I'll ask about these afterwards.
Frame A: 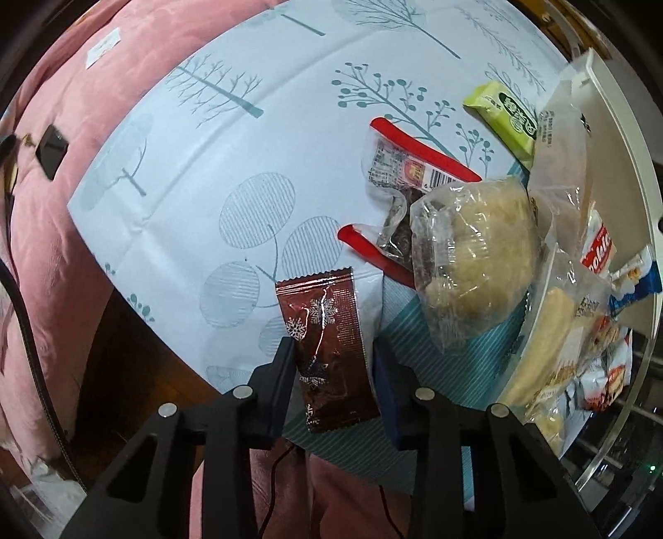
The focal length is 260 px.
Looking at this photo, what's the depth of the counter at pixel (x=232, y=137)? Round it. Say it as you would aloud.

Twelve centimetres

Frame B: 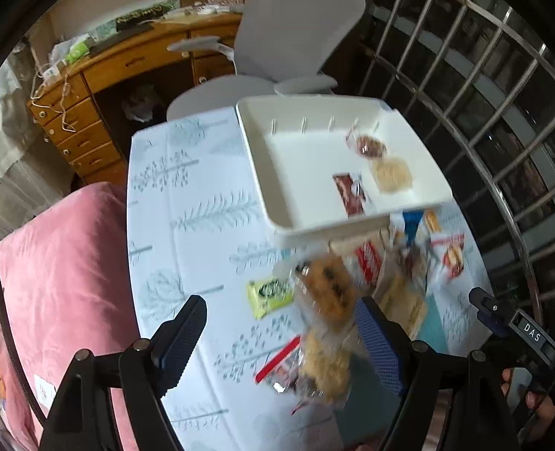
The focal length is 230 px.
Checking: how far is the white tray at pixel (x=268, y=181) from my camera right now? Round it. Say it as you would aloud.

Thirty-seven centimetres

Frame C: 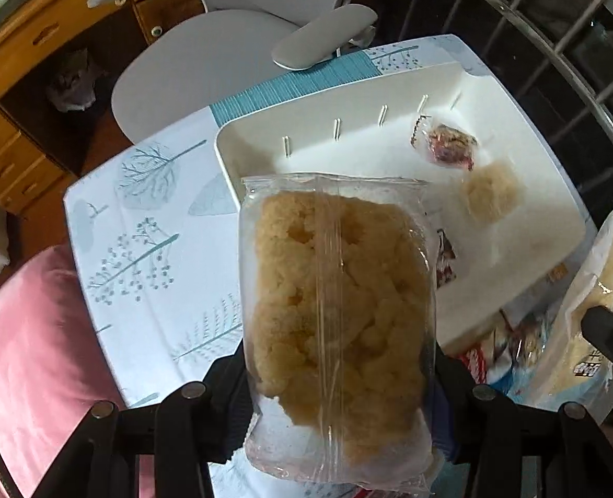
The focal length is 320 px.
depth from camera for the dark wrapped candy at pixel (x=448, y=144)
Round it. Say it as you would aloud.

Thirty-three centimetres

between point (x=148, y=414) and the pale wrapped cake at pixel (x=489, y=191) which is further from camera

The pale wrapped cake at pixel (x=489, y=191)

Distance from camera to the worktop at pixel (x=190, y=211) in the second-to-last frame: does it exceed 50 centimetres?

No

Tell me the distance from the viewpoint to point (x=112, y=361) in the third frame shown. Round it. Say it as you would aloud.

Twenty-nine centimetres

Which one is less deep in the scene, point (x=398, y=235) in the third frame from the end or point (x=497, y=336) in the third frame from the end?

Point (x=398, y=235) in the third frame from the end

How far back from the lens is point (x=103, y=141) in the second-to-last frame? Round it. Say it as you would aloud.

Eighty-nine centimetres

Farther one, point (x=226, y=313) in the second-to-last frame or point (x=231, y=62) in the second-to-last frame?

Point (x=231, y=62) in the second-to-last frame

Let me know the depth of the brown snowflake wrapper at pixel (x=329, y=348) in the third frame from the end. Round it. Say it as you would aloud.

Twelve centimetres

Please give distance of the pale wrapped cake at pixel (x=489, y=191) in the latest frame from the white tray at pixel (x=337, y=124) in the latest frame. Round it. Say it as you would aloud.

Eighteen centimetres

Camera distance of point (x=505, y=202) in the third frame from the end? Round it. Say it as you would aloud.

Nine centimetres

